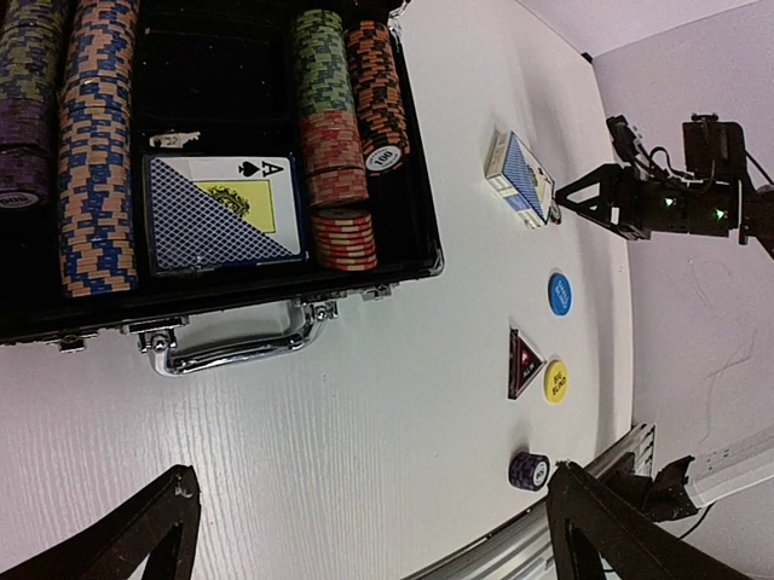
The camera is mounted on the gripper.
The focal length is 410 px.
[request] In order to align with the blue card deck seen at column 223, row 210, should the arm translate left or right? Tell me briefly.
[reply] Confirmed: left.
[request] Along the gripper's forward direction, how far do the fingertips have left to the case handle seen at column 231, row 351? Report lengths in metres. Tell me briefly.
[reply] 0.128 m or so.
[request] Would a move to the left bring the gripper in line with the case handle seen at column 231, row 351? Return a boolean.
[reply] True
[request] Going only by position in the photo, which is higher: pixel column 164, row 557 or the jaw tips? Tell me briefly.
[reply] In the photo, the jaw tips appear higher than pixel column 164, row 557.
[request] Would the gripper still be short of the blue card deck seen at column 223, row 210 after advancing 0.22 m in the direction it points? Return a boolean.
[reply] False
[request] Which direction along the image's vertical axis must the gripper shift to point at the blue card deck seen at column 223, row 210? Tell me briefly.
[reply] Looks like up.
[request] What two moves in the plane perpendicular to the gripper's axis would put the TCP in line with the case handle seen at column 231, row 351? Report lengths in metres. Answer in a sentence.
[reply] Move 0.084 m left and 0.046 m down.
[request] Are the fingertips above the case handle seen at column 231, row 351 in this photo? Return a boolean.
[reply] False.
